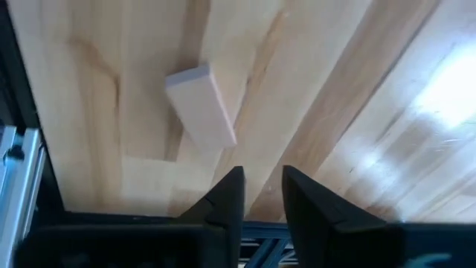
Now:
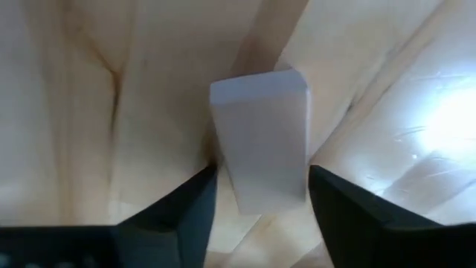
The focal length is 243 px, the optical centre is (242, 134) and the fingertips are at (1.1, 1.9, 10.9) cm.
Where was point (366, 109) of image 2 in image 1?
[257, 82]
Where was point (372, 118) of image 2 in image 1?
[265, 87]
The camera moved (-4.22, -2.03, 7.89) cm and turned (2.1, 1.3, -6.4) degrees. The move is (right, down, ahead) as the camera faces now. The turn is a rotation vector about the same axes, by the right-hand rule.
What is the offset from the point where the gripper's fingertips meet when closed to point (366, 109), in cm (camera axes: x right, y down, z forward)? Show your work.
In image 1: (257, 82)
Lens distortion: small
Without the rotation = (257, 82) rotated by (-2.1, -1.3, 6.4) degrees = (257, 93)
Shift in x = 257 - 366 = -109 px
Pixels from centre = 257 - 242 = 15 px
Depth = (focal length * move right - pixels from centre * move ahead) / shift = (243 * (-4.22) - 15 * 7.89) / (-109) = (-1025.46 - 118.35) / (-109) = -1143.81 / (-109) = 10.5 cm
Right of the camera = (x - centre x) * depth / focal length = (366 - 242) * 10.5 / 243 = 5.4 cm
Down from the camera = (y - centre y) * depth / focal length = (109 - 134) * 10.5 / 243 = -1.1 cm
From the fingertips = (right, down, depth) - fingertips = (5.4, -1.1, 10.5) - (1.1, 1.9, 10.9) = (4.3, -3.0, -0.4) cm
Between the fingers? no
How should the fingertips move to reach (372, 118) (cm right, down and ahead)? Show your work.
In image 1: (265, 87)
Lens distortion: small
Without the rotation = (265, 87) rotated by (-2.1, -1.3, 6.4) degrees = (264, 99)
Shift in x = 264 - 372 = -108 px
Pixels from centre = 264 - 242 = 22 px
Depth = (focal length * move right - pixels from centre * move ahead) / shift = (243 * (-4.22) - 22 * 7.89) / (-108) = (-1025.46 - 173.58) / (-108) = -1199.04 / (-108) = 11.1 cm
Right of the camera = (x - centre x) * depth / focal length = (372 - 242) * 11.1 / 243 = 5.9 cm
Down from the camera = (y - centre y) * depth / focal length = (118 - 134) * 11.1 / 243 = -0.7 cm
From the fingertips = (right, down, depth) - fingertips = (5.9, -0.7, 11.1) - (1.1, 1.9, 10.9) = (4.8, -2.6, 0.2) cm
Between the fingers? no
